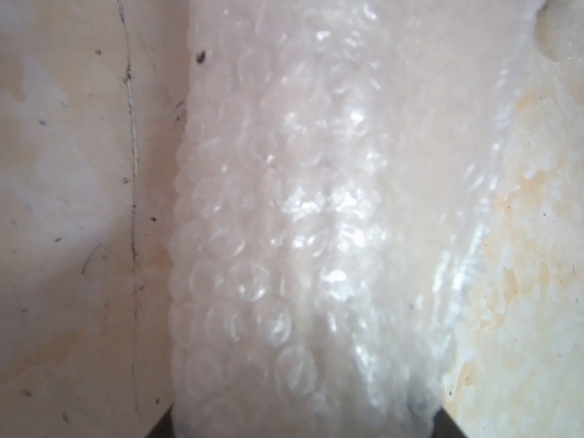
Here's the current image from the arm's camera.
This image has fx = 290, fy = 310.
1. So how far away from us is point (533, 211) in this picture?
8 in
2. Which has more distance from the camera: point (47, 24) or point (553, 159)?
point (553, 159)
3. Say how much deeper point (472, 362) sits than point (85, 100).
2 in
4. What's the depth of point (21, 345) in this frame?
4 in
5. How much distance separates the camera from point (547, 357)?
7 in
